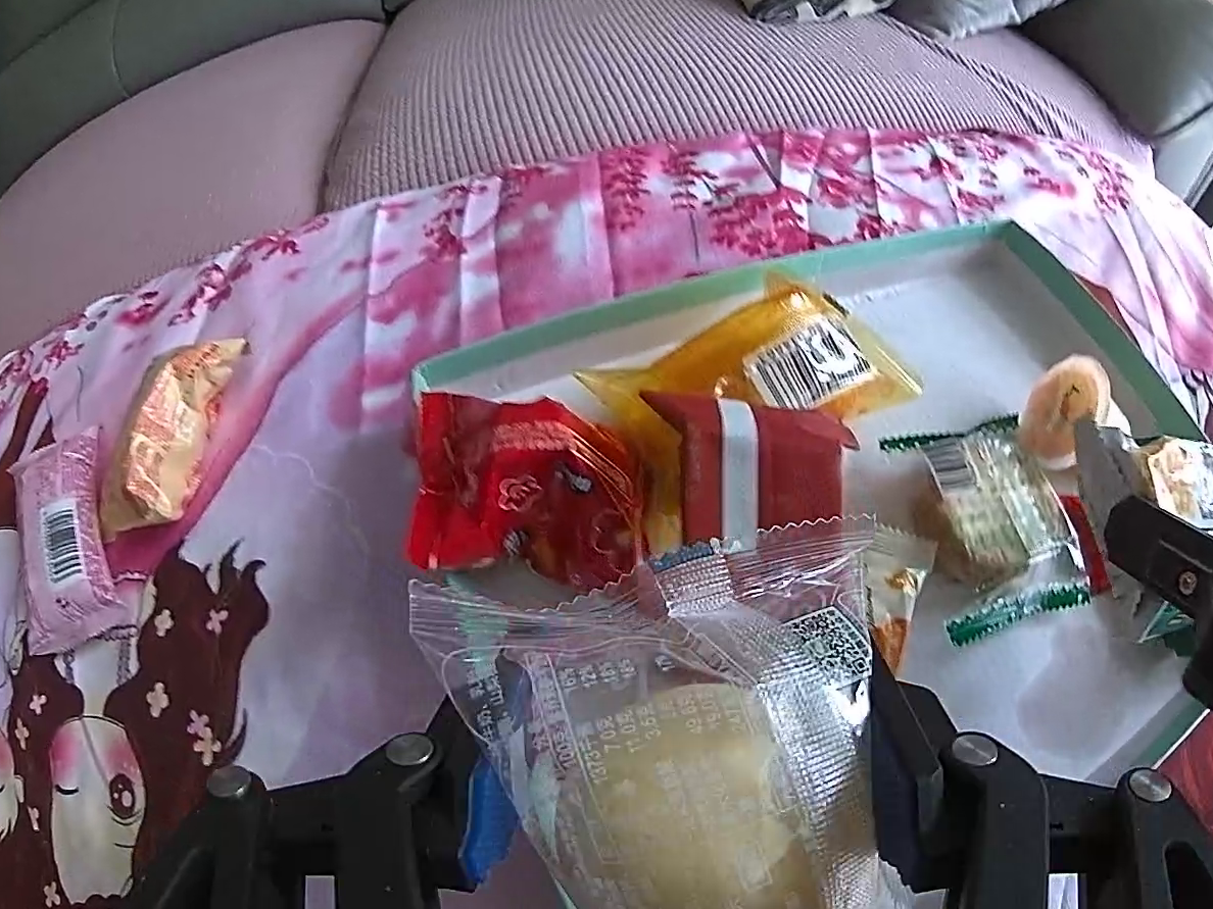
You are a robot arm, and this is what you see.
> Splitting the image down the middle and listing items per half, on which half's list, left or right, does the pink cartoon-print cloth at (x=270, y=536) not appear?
right
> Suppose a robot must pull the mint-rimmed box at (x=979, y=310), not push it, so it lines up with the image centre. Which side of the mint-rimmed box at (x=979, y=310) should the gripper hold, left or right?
left
